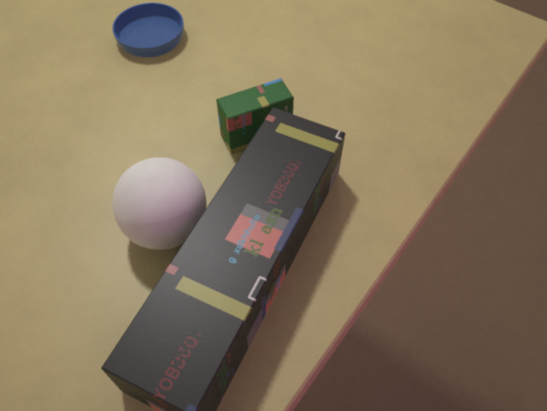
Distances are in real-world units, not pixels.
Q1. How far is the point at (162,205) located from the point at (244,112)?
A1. about 111 mm

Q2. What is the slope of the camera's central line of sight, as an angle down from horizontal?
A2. about 56 deg

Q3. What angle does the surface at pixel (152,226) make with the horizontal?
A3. about 63 deg

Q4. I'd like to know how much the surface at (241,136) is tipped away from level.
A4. about 90 deg

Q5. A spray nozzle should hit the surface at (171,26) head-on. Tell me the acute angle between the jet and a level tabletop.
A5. about 89 deg

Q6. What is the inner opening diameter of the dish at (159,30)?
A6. about 67 mm

